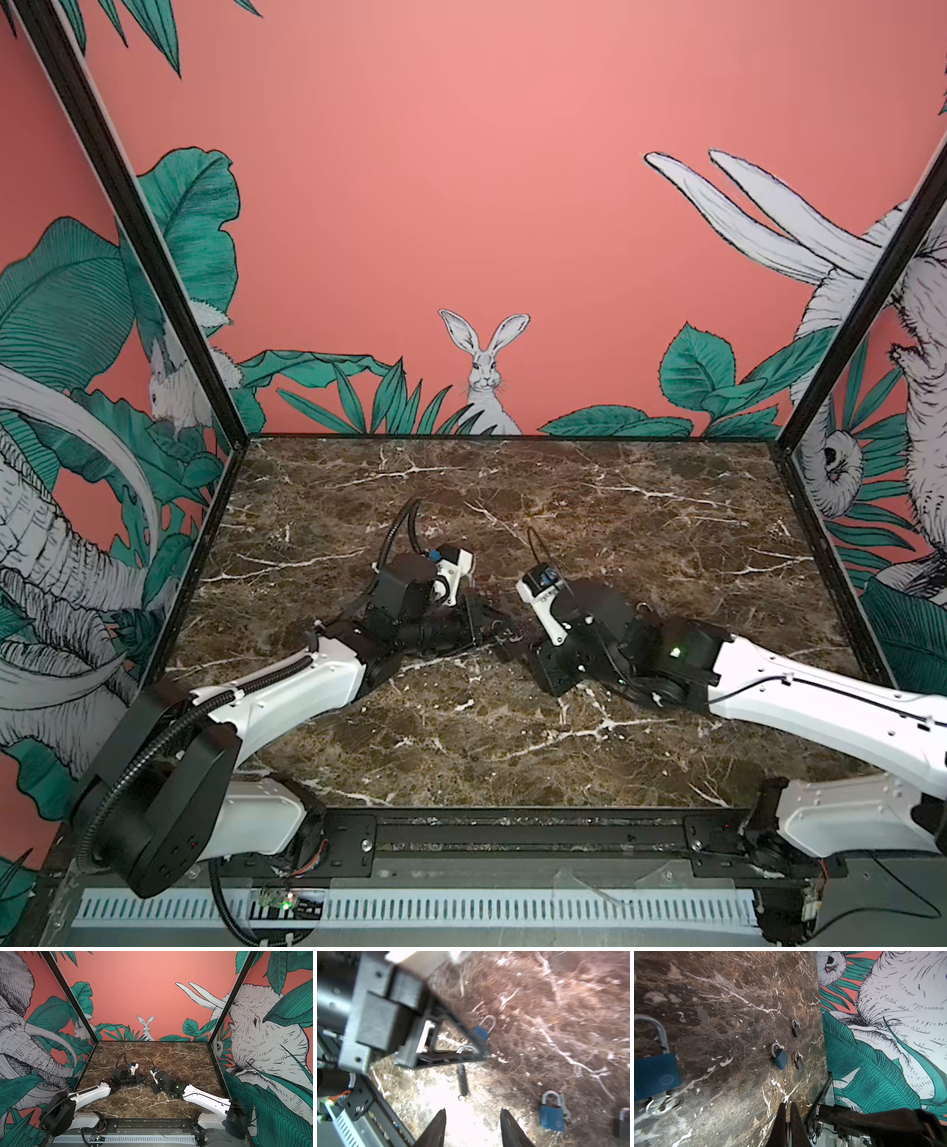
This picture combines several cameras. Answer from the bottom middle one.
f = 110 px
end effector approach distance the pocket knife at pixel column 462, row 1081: 12.9 cm
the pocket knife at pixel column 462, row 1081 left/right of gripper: left
